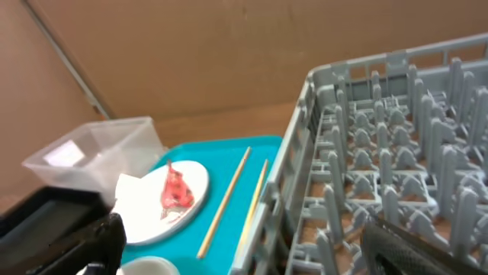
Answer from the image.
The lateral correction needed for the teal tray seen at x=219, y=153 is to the left.
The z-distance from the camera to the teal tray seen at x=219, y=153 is 534mm.
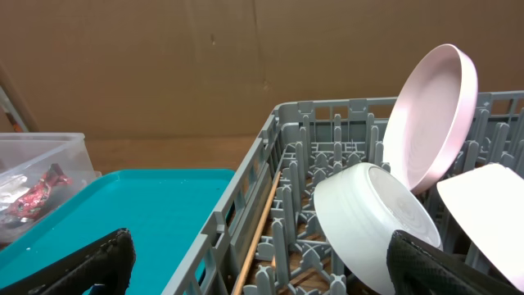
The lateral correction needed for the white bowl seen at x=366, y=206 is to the right.
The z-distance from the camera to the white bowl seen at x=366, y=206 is 199mm.
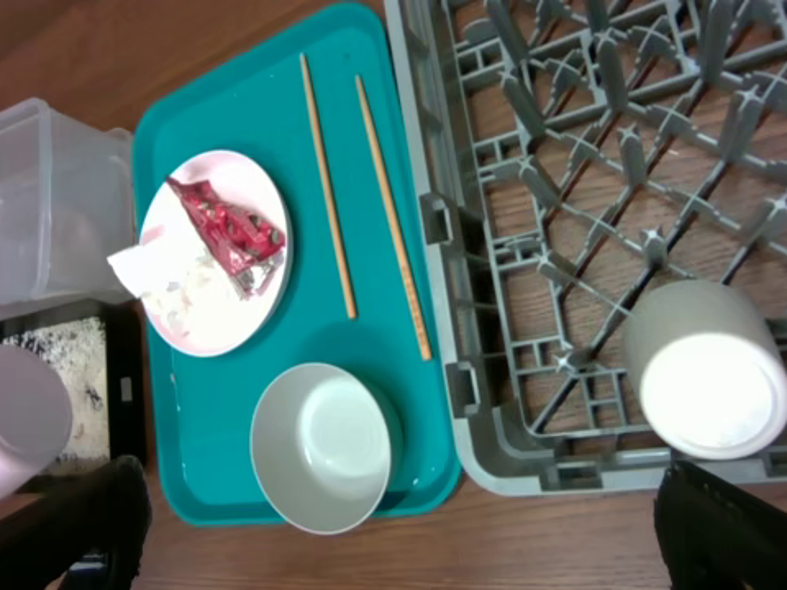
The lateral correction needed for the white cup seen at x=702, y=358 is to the right.
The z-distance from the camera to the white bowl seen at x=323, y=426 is 426mm.
